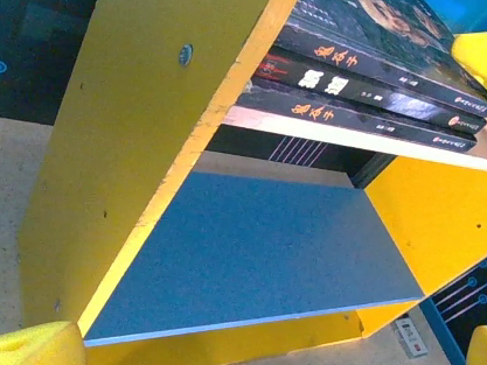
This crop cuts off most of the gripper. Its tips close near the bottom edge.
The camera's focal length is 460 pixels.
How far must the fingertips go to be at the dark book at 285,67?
0.149 metres.
